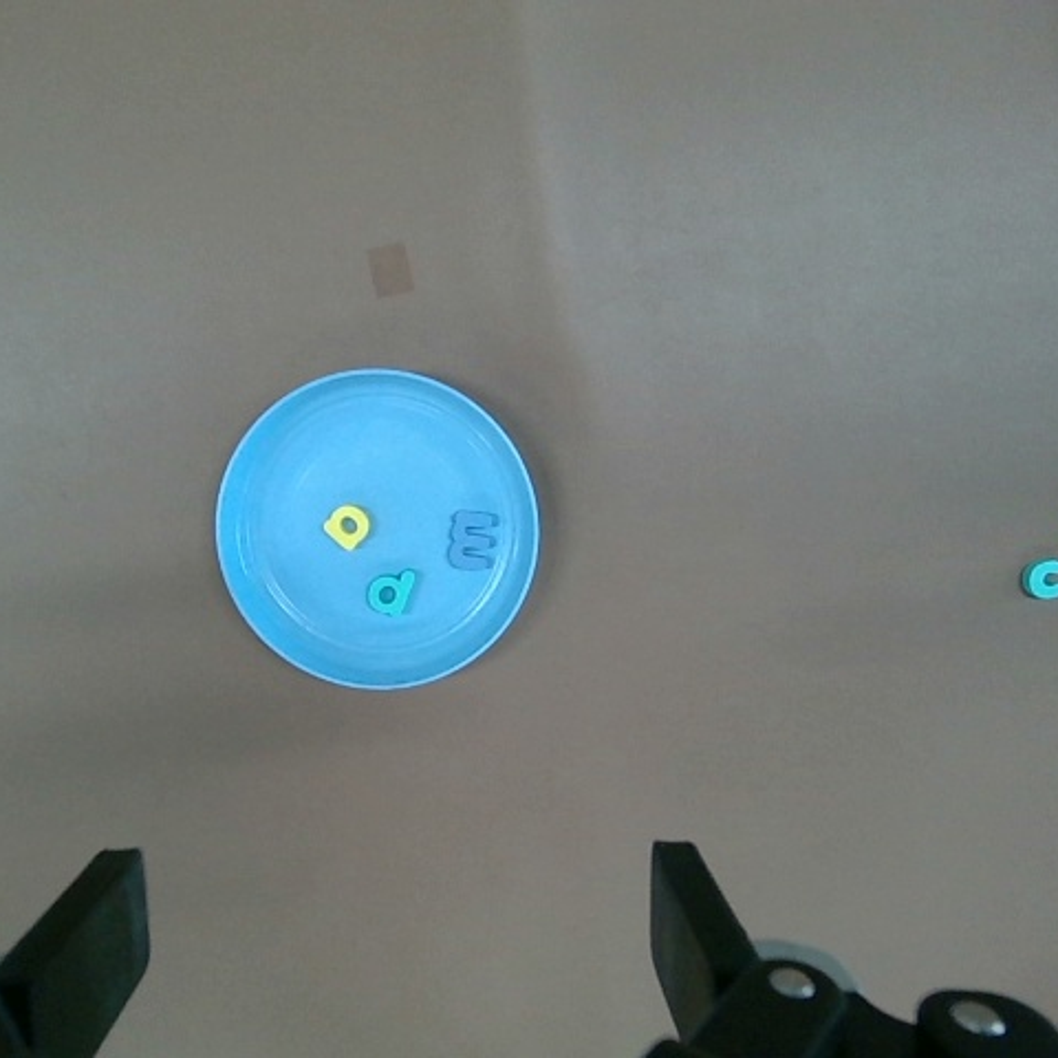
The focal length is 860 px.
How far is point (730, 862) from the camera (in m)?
0.578
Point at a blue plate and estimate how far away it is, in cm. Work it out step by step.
Pixel: (378, 508)
Edge pixels: (263, 415), (490, 643)
Apparent size = sqrt((490 - 263)^2 + (643 - 415)^2) = 322 px
Physical size: about 19.7 cm
Depth = focal length * physical size / apparent size = 860 * 19.7 / 322 = 52.6 cm
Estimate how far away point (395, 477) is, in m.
0.536
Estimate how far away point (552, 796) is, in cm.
57.2
